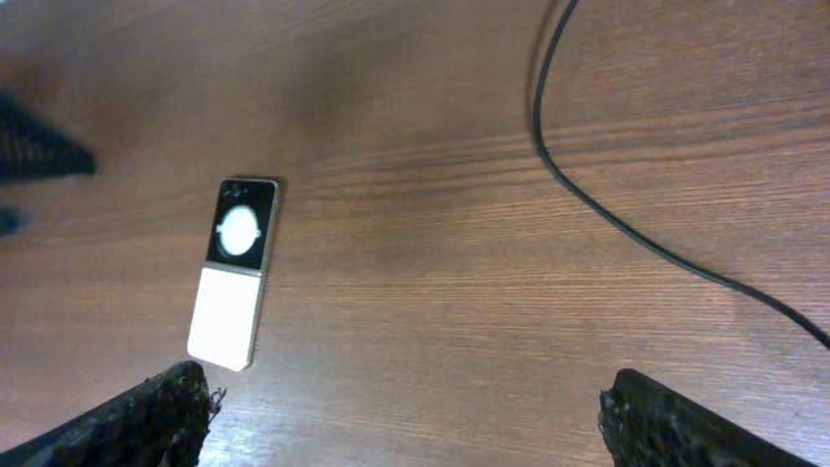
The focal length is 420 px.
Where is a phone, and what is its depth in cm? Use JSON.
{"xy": [231, 280], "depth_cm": 37.9}
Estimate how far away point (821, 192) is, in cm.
22.1
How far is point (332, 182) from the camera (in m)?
0.355
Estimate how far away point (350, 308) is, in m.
0.327
